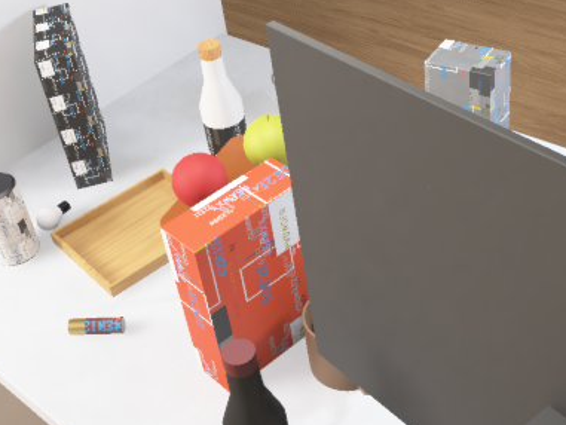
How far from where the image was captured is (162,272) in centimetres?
123.4

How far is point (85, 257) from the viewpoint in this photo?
127.4cm

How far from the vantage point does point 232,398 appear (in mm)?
822

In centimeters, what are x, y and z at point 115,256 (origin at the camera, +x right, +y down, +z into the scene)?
(-23.3, 6.1, 126.8)

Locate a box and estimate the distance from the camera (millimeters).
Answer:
(241, 268), 979 millimeters

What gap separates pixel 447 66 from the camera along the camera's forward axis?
122.3 cm

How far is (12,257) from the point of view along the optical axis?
1271mm

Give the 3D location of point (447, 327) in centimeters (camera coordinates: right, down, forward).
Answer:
(12.6, 8.8, 71.1)

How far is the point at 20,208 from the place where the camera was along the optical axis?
124.5 centimetres

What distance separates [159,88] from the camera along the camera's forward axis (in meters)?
1.61

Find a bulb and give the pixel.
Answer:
(51,216)

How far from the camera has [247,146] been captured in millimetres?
1128
